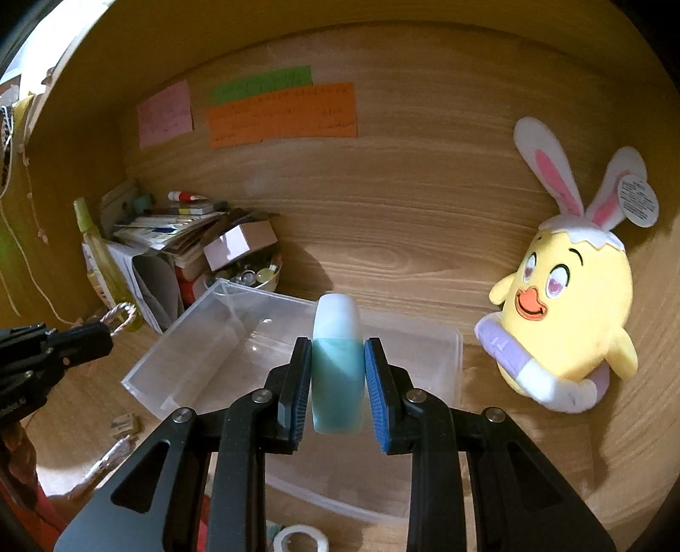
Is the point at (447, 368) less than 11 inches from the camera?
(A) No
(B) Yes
(B)

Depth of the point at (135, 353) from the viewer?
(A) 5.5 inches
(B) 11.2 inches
(B)

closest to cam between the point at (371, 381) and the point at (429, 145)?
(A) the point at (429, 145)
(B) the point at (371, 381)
(B)

